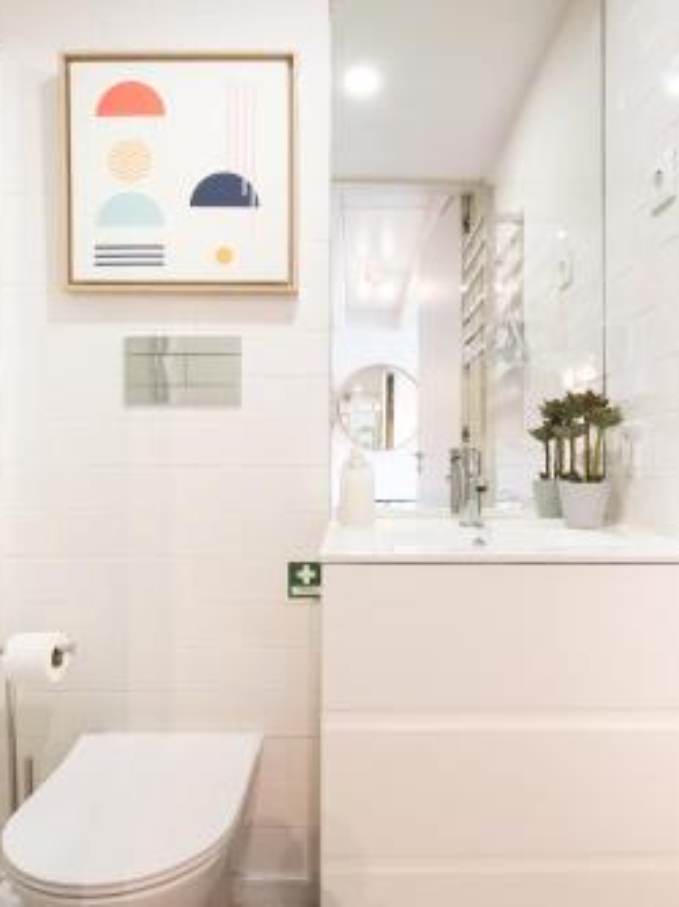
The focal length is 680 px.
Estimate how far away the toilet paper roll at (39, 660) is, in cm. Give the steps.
Opposite edges: (2, 655), (74, 655)
Actual size: about 15.6 cm
Apparent size = 74 - 2 = 72 px
Depth = focal length * actual size / apparent size = 680 * 15.6 / 72 = 147.3 cm
